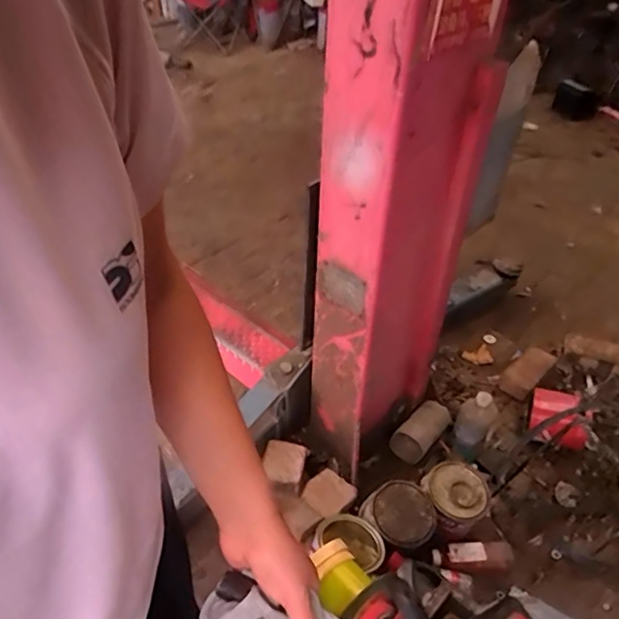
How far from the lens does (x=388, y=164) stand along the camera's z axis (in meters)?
1.017

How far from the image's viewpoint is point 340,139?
1045 millimetres

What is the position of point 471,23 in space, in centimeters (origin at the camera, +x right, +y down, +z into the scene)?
(26.3, -46.7, 94.5)

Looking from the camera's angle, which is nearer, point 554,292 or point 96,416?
point 96,416

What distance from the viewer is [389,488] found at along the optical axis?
1.323 metres

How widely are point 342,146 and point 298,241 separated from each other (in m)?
1.458

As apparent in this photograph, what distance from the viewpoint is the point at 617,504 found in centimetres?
146.3

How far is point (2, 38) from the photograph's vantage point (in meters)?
0.188

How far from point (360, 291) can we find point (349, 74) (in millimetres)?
424

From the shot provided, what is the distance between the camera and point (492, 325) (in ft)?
7.034

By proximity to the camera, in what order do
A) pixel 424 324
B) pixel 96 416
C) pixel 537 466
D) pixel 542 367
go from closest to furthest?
pixel 96 416 < pixel 424 324 < pixel 537 466 < pixel 542 367

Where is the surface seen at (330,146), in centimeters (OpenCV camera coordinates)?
(3.8, -30.8, 107.0)

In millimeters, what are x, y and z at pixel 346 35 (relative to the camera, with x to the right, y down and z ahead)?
(61, -453, 946)

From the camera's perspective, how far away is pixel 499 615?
522 millimetres

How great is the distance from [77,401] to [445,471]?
1.281m

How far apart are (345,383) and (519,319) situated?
103.3 centimetres

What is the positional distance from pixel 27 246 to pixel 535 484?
1.579m

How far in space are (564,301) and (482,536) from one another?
1060 mm

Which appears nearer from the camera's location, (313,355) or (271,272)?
(313,355)

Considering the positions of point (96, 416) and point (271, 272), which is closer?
point (96, 416)

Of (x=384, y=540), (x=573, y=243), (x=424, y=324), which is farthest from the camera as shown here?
(x=573, y=243)

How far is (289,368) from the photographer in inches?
60.36

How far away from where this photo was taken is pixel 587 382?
1.781 m
